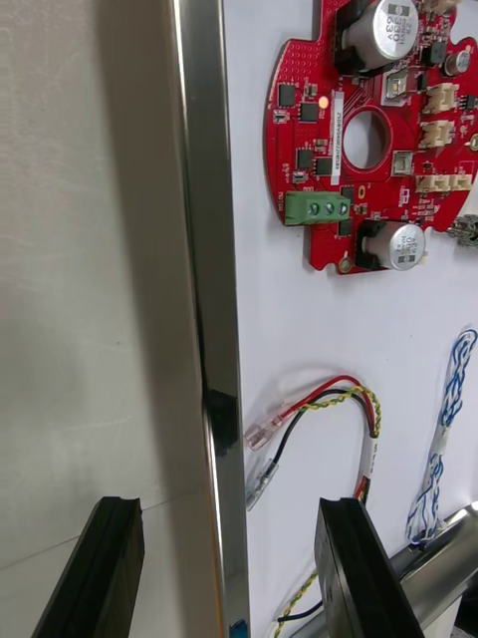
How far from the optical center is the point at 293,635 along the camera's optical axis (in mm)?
216

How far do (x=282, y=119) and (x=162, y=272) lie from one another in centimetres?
5.8

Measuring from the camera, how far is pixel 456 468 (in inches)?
10.47

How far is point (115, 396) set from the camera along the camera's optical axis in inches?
4.82

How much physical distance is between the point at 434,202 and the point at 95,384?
0.137 meters

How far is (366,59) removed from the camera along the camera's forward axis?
109mm

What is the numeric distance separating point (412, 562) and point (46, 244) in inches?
11.41

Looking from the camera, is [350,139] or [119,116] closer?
[119,116]

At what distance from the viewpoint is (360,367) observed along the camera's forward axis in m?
0.184

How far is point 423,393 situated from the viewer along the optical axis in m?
0.218

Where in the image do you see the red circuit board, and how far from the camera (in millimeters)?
(350,149), 135 millimeters

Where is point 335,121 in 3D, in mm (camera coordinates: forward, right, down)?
(122, 33, -62)

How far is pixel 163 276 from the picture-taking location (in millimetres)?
119

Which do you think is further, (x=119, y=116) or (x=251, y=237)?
(x=251, y=237)

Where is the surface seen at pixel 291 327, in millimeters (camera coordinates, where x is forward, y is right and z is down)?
(153, 24, 3)

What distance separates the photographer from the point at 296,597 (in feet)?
0.695

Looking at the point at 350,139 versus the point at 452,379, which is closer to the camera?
the point at 350,139
